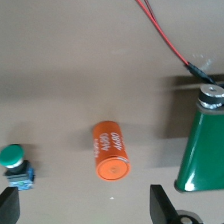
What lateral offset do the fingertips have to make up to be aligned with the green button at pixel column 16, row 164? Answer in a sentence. The off-center distance of the green button at pixel column 16, row 164 from the gripper centerline is 11.5 cm left.
